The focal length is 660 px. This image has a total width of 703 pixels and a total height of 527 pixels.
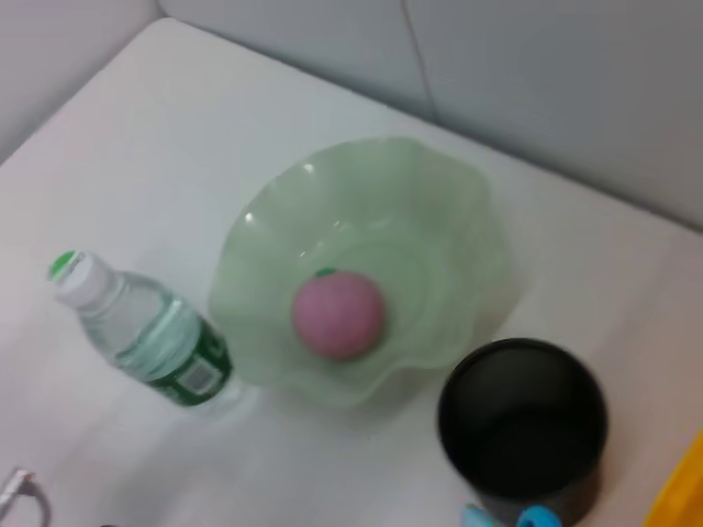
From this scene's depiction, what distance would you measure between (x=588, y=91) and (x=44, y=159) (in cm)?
56.8

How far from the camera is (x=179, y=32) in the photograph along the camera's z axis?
0.776 meters

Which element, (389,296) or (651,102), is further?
(389,296)

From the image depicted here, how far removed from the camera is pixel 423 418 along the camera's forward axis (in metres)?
0.451

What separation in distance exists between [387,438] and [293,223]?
0.187 m

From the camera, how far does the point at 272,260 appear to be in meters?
0.527

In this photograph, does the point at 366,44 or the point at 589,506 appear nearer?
the point at 589,506

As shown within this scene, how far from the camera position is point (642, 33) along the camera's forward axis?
38.2 cm

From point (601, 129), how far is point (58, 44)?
23.50 inches

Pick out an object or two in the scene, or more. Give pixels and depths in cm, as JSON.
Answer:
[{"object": "upright bottle", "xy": [144, 331], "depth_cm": 41.0}]

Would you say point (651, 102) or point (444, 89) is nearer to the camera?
point (651, 102)

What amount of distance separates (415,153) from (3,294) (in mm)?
417

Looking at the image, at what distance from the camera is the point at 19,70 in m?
0.733

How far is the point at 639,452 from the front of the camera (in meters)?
0.402

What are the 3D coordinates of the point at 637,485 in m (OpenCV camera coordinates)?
(0.163, 0.130, 0.394)

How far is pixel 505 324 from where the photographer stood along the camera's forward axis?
0.469 metres

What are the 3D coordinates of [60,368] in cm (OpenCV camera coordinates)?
(-25.2, 8.7, 56.8)

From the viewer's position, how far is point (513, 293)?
18.84 inches
